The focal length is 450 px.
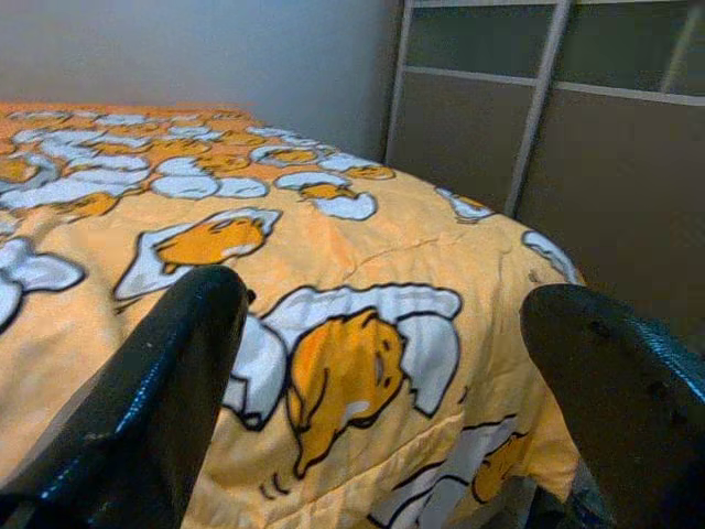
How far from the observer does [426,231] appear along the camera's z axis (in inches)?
25.32

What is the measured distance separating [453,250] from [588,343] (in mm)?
534

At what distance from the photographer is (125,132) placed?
1035 mm

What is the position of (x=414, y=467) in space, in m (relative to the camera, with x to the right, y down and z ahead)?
(0.067, 0.218, 0.476)

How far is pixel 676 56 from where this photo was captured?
40.56 inches

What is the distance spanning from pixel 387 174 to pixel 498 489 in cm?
57.5

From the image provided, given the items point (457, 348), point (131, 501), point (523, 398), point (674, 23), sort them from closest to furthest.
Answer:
point (131, 501) → point (457, 348) → point (523, 398) → point (674, 23)

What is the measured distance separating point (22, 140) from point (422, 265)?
83.0cm

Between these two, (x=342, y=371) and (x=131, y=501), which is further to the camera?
(x=342, y=371)

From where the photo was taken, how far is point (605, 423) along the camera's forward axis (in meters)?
0.077

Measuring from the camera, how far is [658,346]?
6.7cm

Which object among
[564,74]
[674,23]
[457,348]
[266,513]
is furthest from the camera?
[564,74]

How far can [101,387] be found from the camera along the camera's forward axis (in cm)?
6.0

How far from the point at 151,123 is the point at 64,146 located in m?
0.295

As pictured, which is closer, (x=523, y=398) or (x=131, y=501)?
(x=131, y=501)

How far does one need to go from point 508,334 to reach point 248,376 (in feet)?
1.097

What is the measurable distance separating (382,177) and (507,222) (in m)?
0.253

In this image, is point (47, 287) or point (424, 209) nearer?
point (47, 287)

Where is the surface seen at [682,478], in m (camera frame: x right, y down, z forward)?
(0.046, 0.030, 0.062)

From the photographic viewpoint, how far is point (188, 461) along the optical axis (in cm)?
7.4

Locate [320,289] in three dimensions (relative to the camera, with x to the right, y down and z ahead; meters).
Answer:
(-0.034, 0.029, 0.478)

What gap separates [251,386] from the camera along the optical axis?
38.5cm

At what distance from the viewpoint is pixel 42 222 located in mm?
429
